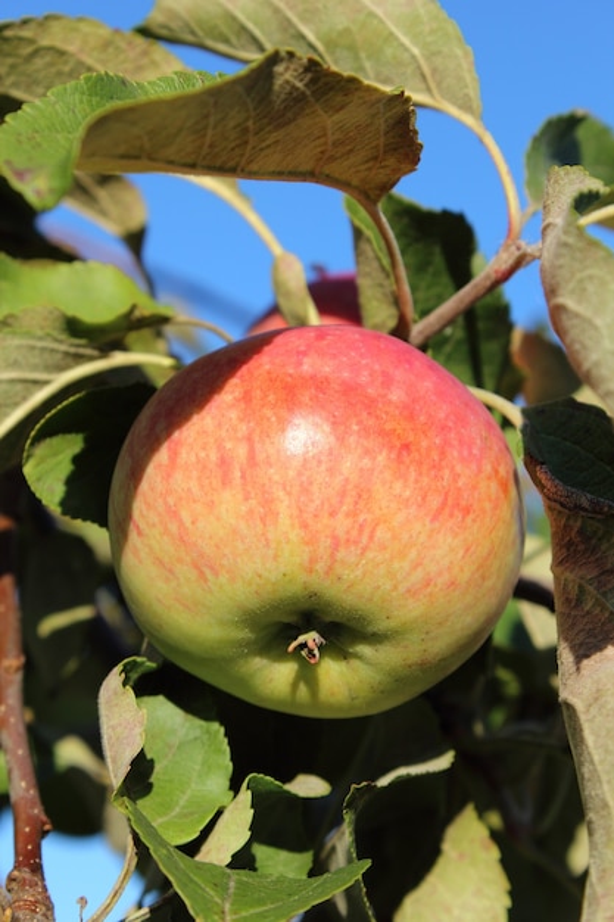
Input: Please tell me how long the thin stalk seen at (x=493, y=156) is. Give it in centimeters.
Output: 3 cm
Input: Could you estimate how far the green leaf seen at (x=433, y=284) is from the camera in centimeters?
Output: 38 cm
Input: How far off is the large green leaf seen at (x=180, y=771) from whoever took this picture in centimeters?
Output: 32 cm
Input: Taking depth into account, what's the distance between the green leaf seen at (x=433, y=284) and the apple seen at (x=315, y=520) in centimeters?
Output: 10 cm
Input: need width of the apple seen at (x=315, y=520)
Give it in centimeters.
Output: 7 cm
